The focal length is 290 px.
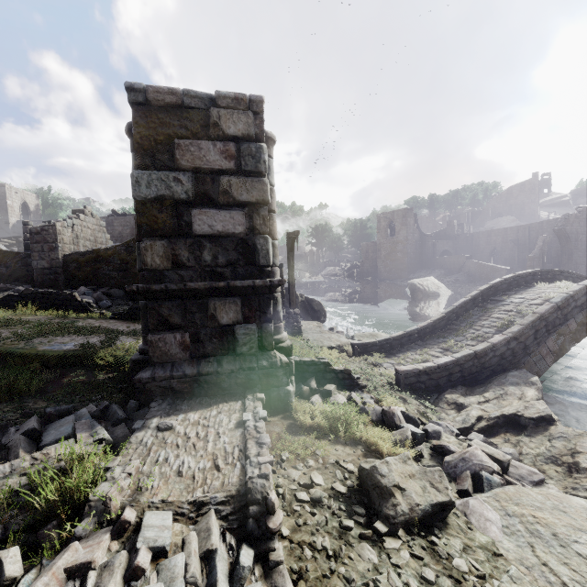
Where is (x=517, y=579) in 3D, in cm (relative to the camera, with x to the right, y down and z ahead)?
(221, 282, 290)

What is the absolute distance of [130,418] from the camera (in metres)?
5.18

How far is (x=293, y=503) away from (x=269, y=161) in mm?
6551

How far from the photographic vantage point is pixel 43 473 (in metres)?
3.25

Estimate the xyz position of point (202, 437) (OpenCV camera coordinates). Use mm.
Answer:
(-1407, 2226, 4523)

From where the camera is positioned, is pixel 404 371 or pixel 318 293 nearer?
pixel 404 371

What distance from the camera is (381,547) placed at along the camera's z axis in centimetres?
338

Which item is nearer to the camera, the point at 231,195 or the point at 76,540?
the point at 76,540

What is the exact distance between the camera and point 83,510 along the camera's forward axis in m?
3.07

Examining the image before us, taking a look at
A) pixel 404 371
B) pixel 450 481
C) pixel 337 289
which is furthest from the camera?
pixel 337 289

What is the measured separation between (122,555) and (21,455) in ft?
7.57

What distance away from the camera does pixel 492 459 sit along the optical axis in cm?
548

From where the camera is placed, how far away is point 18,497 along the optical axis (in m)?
3.17

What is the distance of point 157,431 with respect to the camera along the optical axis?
180 inches

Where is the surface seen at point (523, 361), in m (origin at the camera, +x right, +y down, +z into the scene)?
(8.08, 2.40, 10.32)

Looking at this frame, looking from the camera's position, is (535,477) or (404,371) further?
(404,371)

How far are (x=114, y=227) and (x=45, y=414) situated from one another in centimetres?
3535

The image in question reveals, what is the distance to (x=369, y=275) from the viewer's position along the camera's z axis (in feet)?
182

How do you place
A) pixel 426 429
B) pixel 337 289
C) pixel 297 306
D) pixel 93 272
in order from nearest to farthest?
pixel 426 429 < pixel 93 272 < pixel 297 306 < pixel 337 289

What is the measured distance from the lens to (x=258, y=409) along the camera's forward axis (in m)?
5.17

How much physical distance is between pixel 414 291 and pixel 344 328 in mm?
15107

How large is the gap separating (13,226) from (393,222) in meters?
54.6

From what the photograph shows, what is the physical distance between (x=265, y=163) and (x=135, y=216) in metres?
3.03
